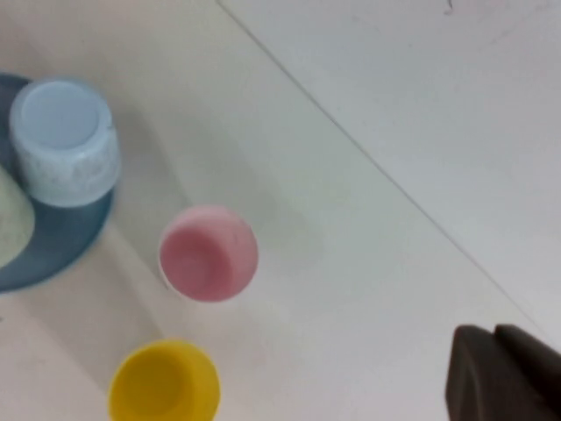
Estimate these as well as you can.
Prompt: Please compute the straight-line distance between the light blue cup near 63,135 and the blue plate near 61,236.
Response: 14.5 centimeters

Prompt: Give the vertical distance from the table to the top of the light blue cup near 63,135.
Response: 14.7 centimeters

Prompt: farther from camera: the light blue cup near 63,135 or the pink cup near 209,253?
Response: The pink cup

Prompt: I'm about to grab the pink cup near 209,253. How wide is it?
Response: 7.5 centimeters

